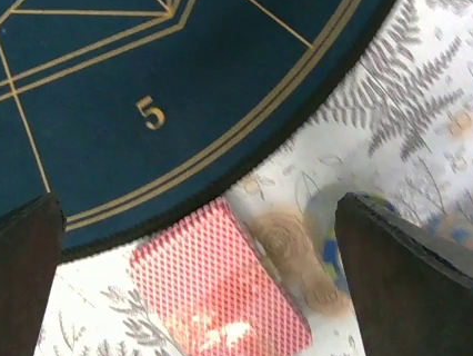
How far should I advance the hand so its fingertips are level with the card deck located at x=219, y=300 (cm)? approx. 2cm
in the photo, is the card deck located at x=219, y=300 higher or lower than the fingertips lower
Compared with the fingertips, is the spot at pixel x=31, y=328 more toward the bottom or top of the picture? bottom
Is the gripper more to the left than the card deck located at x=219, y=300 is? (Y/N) Y
